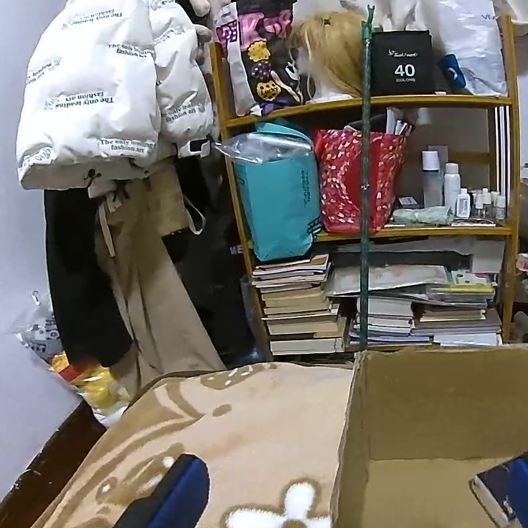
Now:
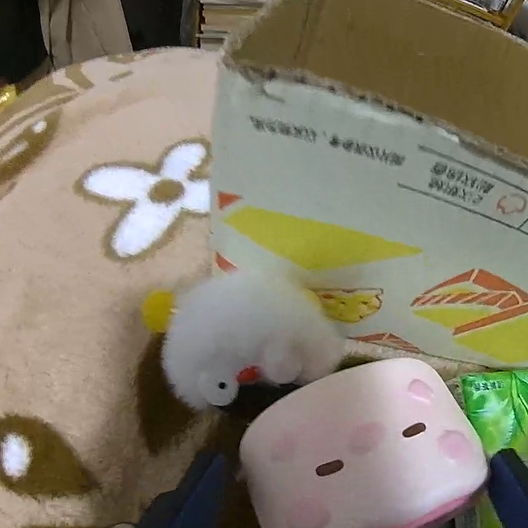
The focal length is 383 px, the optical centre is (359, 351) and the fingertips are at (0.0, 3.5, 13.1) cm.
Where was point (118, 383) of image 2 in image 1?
out of view
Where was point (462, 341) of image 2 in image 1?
out of view
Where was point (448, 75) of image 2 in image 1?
[476, 396]
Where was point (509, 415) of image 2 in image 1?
out of view
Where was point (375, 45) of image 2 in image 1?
[418, 395]
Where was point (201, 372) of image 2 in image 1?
out of view
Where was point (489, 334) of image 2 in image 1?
out of view
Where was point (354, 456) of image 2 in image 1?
out of view
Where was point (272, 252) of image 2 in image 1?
out of view
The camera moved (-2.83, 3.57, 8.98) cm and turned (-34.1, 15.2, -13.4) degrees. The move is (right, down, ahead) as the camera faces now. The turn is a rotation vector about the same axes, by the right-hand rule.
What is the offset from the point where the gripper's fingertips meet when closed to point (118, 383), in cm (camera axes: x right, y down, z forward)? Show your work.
In image 1: out of view, so can't triangulate
Depth ≈ 13.4 cm
Right of the camera ≈ -9.9 cm
Down from the camera ≈ 1.3 cm
From the fingertips = (right, down, depth) − fingertips = (-9.9, 1.3, 13.4) − (0.0, 3.5, 13.1) = (-9.9, -2.2, 0.3) cm
Would closing now pinch that exact spot? no
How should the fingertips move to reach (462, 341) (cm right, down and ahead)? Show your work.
In image 1: out of view, so can't triangulate
Depth ≈ 16.2 cm
Right of the camera = (x − centre x) × depth ÷ focal length = (462 − 359) × 16.2 ÷ 383 = 4.4 cm
Down from the camera = (y − centre y) × depth ÷ focal length = (341 − 351) × 16.2 ÷ 383 = -0.4 cm
From the fingertips = (right, down, depth) − fingertips = (4.4, -0.4, 16.2) − (0.0, 3.5, 13.1) = (4.4, -3.9, 3.1) cm
Would closing now pinch that exact spot? no
